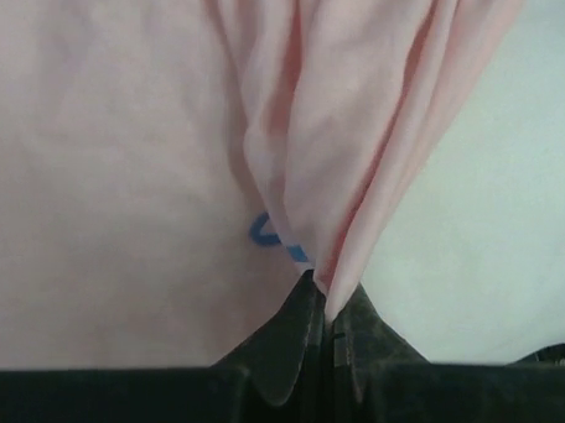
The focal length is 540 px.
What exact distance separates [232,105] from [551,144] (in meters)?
0.11

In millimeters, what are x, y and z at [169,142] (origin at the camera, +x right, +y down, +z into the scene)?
(-32, -19, 156)

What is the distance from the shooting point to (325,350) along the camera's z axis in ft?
0.29

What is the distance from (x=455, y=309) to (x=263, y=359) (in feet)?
0.38

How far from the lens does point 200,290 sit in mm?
165

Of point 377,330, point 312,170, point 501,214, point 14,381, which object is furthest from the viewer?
point 501,214

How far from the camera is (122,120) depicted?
0.15 metres

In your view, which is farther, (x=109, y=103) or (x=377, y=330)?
(x=109, y=103)

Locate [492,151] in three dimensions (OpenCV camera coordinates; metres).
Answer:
(0.068, -0.020, 0.168)

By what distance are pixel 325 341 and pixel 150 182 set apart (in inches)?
3.26

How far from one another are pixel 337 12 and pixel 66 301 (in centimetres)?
11.0

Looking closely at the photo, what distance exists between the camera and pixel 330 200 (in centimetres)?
13.5

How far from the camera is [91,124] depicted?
15.0 centimetres

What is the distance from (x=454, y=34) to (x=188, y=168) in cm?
8.7

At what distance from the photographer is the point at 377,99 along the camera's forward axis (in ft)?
0.46

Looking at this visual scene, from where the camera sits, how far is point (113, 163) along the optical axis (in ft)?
0.50

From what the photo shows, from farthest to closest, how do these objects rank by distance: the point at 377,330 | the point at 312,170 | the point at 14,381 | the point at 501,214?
the point at 501,214 > the point at 312,170 > the point at 377,330 > the point at 14,381

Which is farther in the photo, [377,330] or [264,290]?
[264,290]

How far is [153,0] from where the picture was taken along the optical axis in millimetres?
152

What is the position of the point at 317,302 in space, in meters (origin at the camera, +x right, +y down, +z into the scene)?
(0.008, 0.019, 0.113)

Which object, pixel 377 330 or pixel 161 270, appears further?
pixel 161 270

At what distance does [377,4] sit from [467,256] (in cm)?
8.5

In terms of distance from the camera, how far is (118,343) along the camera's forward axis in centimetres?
16.2
